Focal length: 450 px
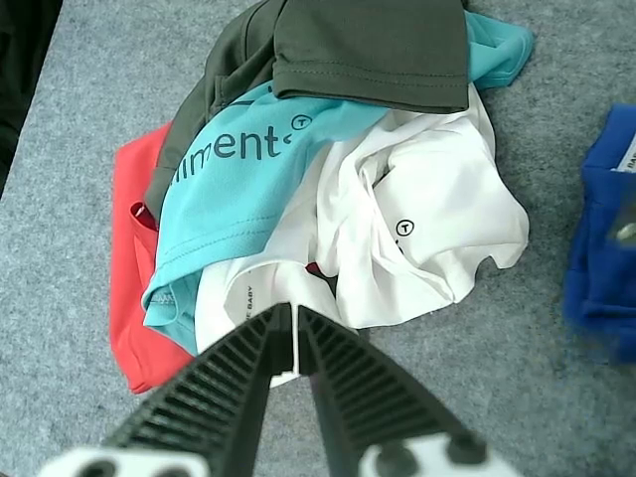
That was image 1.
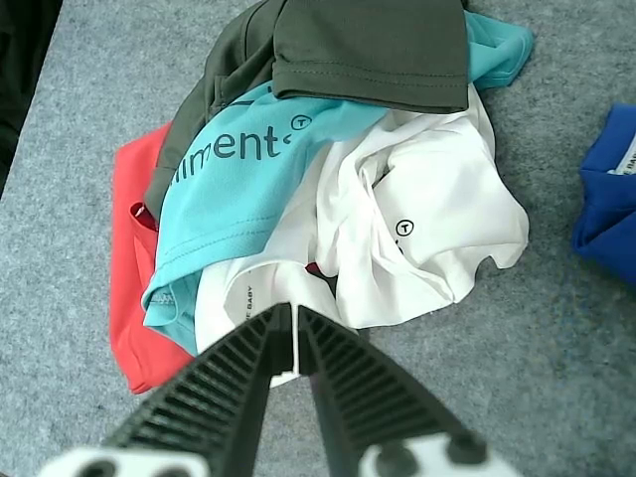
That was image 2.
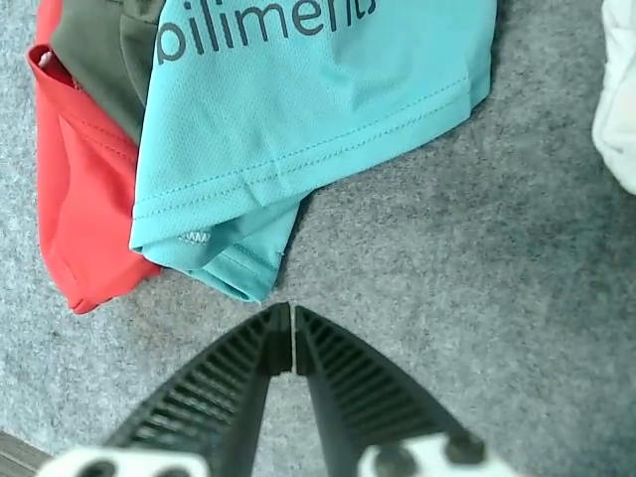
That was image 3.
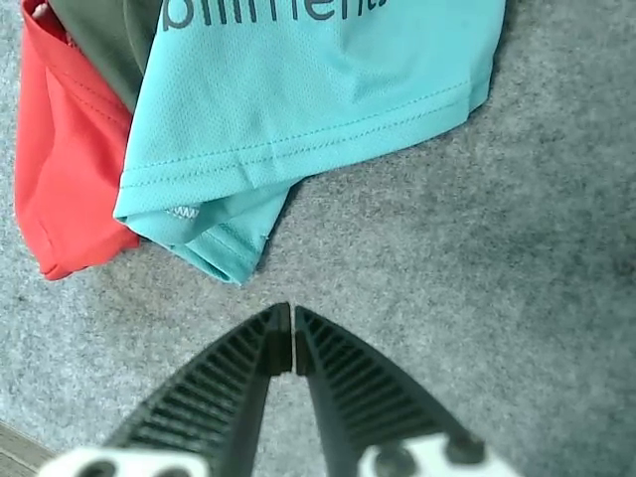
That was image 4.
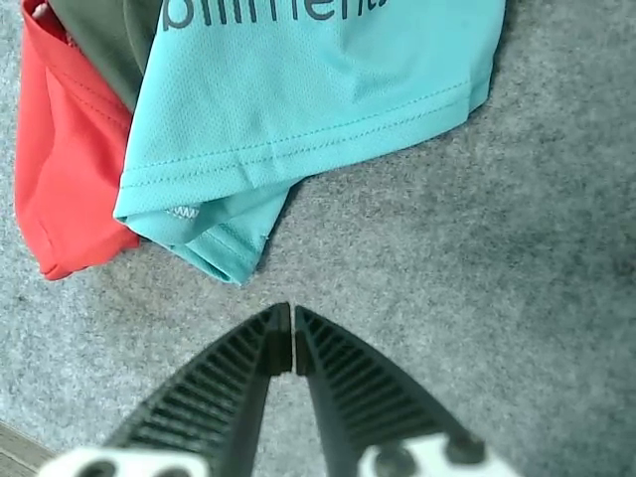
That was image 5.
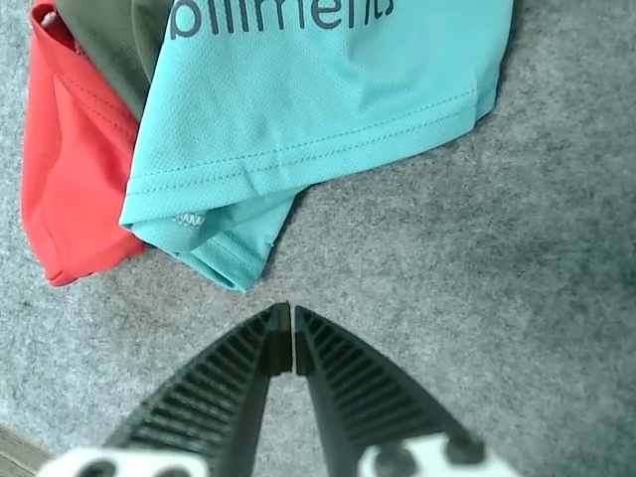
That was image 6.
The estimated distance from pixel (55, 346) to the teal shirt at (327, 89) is 0.216 meters.
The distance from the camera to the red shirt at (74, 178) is 0.203 meters.
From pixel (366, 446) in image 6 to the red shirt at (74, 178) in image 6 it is 0.182 meters.
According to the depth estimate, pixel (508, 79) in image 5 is 0.199 meters from the camera.
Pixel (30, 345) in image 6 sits 0.267 meters from the camera.
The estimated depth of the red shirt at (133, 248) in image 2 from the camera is 0.311 meters.
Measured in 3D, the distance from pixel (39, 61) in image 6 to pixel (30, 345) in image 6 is 0.161 meters.
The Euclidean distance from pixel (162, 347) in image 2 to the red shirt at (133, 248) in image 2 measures 0.074 meters.
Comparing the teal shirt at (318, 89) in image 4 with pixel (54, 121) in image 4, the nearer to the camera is the teal shirt at (318, 89) in image 4.
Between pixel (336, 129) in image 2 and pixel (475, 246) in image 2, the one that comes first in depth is pixel (336, 129) in image 2.
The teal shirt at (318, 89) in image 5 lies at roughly 0.174 meters from the camera.
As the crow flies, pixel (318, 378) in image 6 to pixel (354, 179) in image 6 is 0.132 meters.
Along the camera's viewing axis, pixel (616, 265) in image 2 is 0.255 meters out.
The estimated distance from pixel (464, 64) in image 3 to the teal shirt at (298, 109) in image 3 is 0.067 meters.
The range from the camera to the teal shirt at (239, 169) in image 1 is 0.226 meters.
